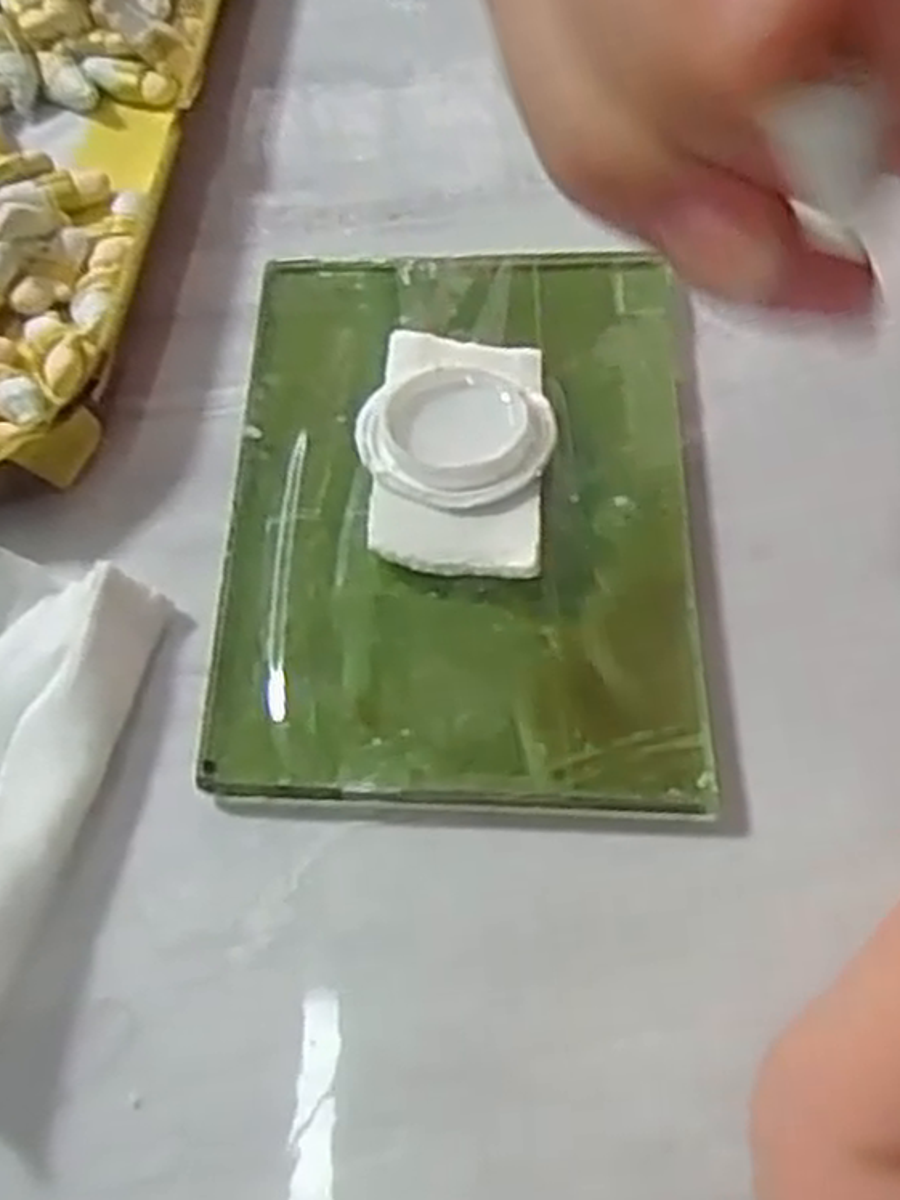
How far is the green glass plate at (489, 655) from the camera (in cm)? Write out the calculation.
Edges: (458, 258), (458, 809)
Real size ≈ 8.0 cm
Size in pixels = 809 - 258 = 551 px
Focal length ≈ 1220 px
Distance = focal length * real size / size in pixels = 1220 * 8.0 / 551 = 17.7 cm
